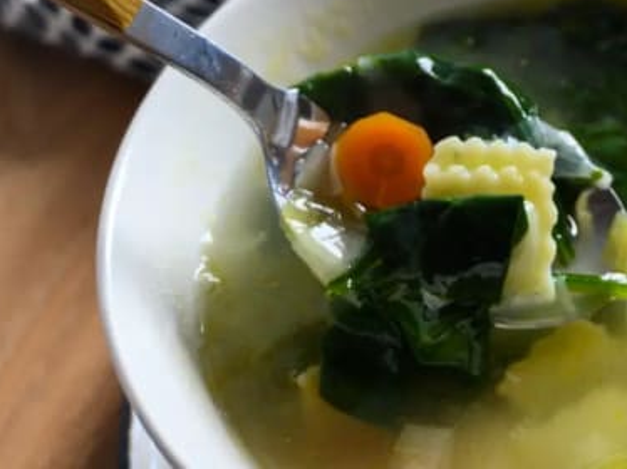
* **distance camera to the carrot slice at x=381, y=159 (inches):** 14.8
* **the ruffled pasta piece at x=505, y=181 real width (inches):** 0.9
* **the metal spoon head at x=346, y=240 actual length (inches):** 2.4
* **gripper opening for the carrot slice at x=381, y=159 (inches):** 0.6
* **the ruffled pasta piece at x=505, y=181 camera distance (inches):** 14.4
